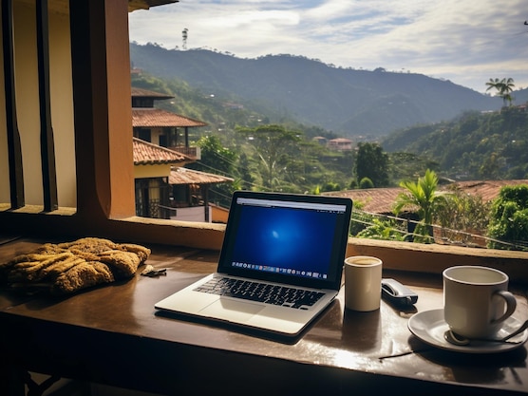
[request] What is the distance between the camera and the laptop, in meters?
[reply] 1.79
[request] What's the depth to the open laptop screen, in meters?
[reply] 1.79
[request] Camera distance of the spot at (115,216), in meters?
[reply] 2.33
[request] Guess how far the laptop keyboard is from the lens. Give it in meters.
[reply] 1.69
